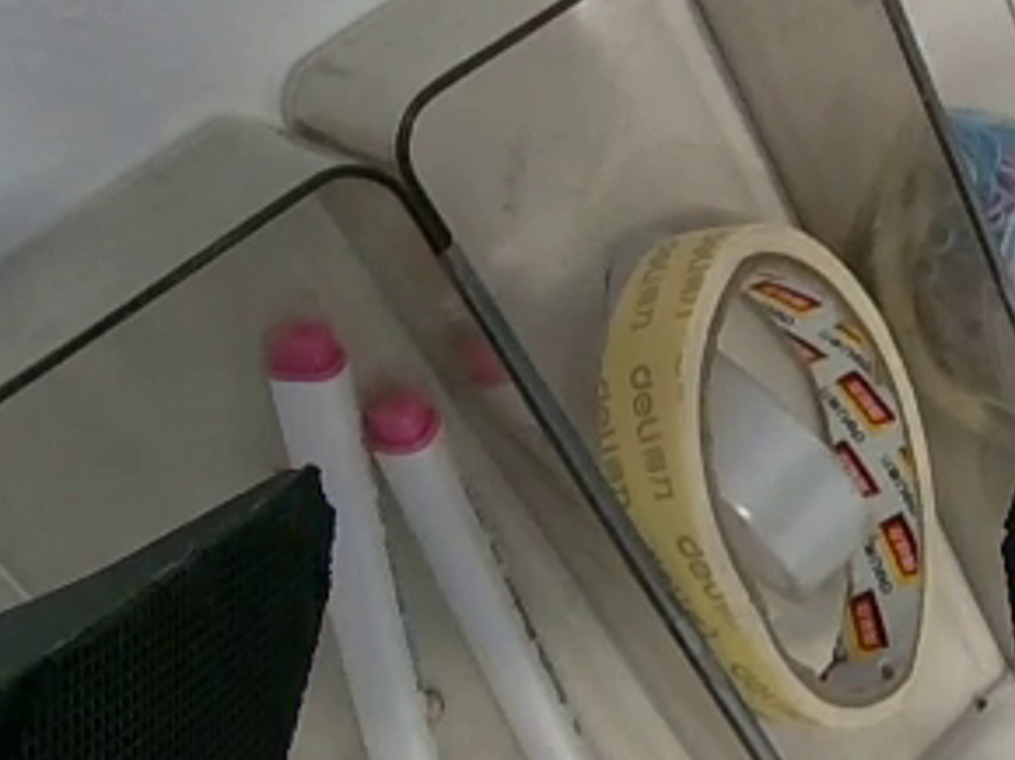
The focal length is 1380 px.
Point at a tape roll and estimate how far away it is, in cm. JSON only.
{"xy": [778, 274], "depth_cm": 26.1}
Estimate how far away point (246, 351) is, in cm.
22.9
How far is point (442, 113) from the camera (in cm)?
23.7
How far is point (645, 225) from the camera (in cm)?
26.4
